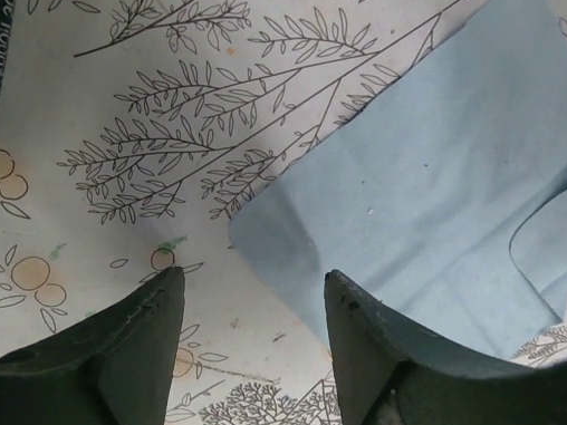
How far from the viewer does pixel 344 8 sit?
0.140 meters

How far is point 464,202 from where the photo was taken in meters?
0.171

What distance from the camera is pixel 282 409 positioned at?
0.178 metres

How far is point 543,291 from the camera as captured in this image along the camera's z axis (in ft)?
0.634

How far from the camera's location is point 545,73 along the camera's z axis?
164mm

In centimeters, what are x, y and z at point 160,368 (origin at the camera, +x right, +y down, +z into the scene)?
(-3.3, 4.2, 11.4)

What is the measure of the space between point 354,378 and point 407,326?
2.1cm

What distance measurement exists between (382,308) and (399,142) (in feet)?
0.231

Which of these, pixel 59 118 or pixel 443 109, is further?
pixel 443 109

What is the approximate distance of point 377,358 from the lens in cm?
8.6

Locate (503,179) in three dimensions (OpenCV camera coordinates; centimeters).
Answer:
(8.5, -1.3, 17.2)

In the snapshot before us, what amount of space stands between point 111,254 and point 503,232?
151mm

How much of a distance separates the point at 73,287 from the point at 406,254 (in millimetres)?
123

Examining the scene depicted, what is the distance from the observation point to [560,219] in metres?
0.185

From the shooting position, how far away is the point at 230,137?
14.2 cm

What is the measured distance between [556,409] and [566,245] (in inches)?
6.92

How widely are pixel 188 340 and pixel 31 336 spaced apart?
54mm

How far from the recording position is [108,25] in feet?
0.410

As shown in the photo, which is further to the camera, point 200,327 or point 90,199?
point 200,327

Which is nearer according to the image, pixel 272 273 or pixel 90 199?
pixel 90 199

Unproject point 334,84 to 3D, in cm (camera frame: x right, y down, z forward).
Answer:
(1.7, -4.2, 14.6)
